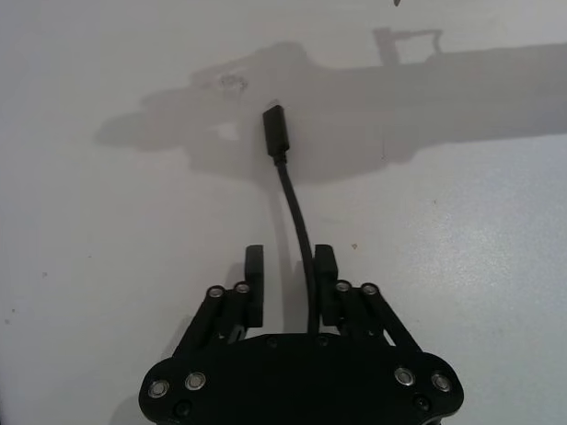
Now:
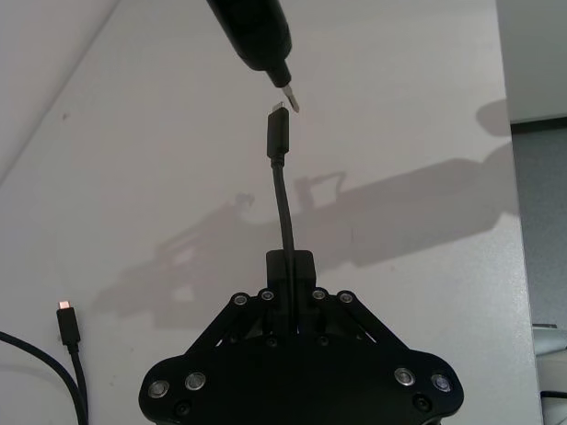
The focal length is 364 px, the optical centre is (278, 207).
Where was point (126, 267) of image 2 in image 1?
[48, 158]
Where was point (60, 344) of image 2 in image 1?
out of view
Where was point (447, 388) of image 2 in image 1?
on the gripper
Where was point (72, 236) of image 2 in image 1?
out of view
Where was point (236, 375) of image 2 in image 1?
on the gripper
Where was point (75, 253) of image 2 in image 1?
out of view
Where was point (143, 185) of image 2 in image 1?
[81, 51]
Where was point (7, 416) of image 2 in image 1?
out of view
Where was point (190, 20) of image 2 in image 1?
out of view
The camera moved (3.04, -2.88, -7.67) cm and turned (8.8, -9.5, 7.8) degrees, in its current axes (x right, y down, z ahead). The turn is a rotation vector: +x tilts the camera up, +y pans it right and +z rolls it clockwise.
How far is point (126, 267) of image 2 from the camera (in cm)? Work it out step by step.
In image 1: (48, 158)
Lens distortion: small
With the camera's turn undone = (48, 158) rotated by (-8.8, 9.5, -7.8) degrees = (125, 241)
Parallax in y = 241 - 267 = -26 px
Pixels from centre = 241 - 207 = 34 px
Depth = (focal length * move down - pixels from centre * move ahead) / parallax = (364 * (-2.88) - 34 * (-7.67)) / (-26) = (-1048.32 - (-260.78)) / (-26) = -787.54 / (-26) = 30.3 cm
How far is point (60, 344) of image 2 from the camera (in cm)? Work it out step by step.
In image 1: out of view, so can't triangulate
Depth by eye ~ 26.9 cm
